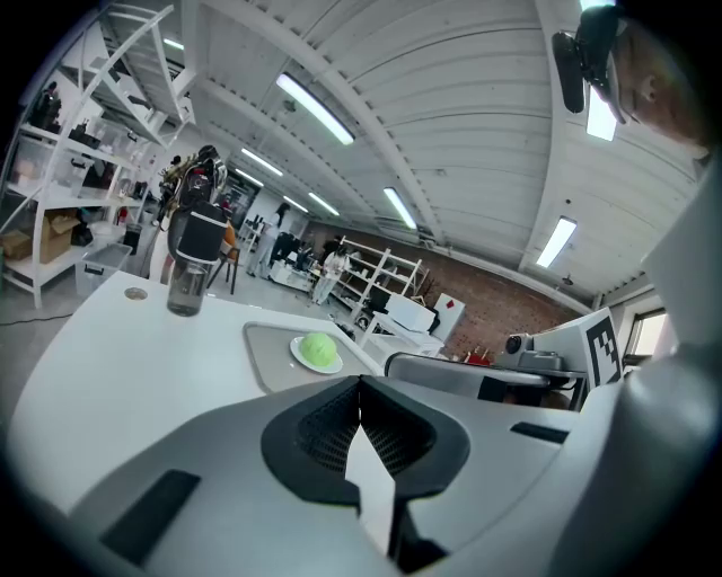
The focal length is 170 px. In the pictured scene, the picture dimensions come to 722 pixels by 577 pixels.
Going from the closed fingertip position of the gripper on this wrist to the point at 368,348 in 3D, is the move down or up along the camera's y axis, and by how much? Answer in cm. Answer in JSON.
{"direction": "down", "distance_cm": 74.4}

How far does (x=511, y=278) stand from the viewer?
282.0 centimetres

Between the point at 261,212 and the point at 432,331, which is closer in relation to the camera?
the point at 432,331

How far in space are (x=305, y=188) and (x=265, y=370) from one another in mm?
5657

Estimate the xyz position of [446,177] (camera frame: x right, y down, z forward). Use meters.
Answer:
(1.256, -1.662, 2.105)

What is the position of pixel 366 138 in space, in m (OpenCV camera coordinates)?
(0.072, -2.293, 2.073)

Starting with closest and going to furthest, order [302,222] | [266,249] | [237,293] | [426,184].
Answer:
[237,293]
[426,184]
[266,249]
[302,222]

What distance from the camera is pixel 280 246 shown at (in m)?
4.594

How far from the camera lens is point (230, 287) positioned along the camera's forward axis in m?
2.103

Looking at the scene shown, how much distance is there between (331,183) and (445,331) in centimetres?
444.3

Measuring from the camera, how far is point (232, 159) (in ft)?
12.549

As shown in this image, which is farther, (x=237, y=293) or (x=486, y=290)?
(x=486, y=290)

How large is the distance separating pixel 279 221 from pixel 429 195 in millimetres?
2817

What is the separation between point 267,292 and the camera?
2.794 m

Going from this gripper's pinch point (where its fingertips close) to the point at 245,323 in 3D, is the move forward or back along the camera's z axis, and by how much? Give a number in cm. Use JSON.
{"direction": "forward", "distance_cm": 27.9}

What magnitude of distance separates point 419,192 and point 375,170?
0.926 metres

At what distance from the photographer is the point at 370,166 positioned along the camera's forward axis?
273.3 cm

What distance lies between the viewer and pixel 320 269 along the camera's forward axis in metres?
3.407

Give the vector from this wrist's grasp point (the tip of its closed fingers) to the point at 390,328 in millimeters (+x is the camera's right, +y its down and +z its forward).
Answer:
(258, 301, 1389)

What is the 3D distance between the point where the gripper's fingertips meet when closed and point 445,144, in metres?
2.559

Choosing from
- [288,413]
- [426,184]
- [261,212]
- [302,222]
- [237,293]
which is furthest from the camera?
[302,222]

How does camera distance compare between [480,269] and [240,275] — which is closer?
[240,275]

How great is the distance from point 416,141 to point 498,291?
10.571 ft

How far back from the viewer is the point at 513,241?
2.400 m

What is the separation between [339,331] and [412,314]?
1010 mm

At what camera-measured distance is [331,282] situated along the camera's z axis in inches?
140.50

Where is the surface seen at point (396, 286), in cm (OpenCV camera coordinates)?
(88.8, -6.2, 423.6)
